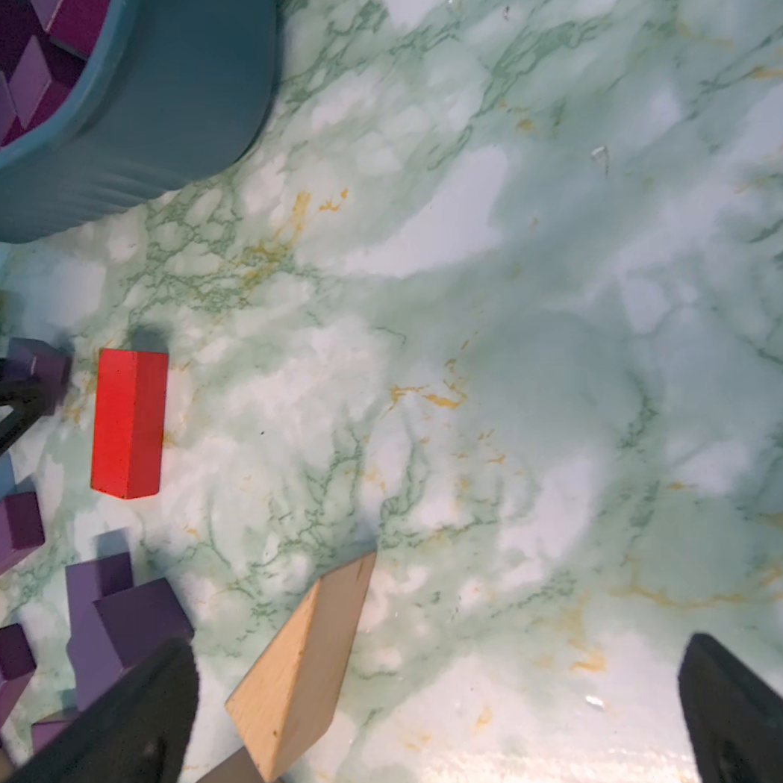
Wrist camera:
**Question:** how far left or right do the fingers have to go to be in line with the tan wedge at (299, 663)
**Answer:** 1.5 in to the left

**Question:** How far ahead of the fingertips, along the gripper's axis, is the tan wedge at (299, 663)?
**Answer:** approx. 1.3 in

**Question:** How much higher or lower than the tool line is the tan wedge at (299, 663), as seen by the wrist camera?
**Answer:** 1.9 in down

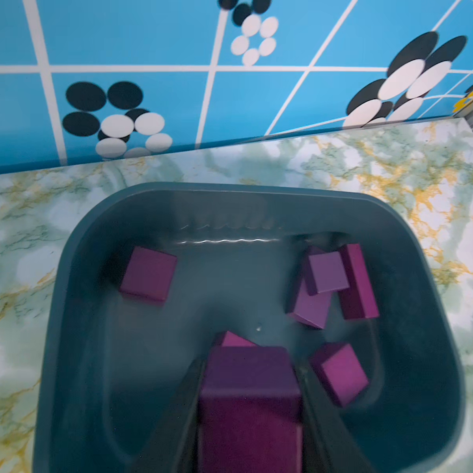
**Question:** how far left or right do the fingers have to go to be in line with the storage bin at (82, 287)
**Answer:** 3.5 in to the left

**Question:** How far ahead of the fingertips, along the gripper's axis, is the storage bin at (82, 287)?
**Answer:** approx. 2.0 in

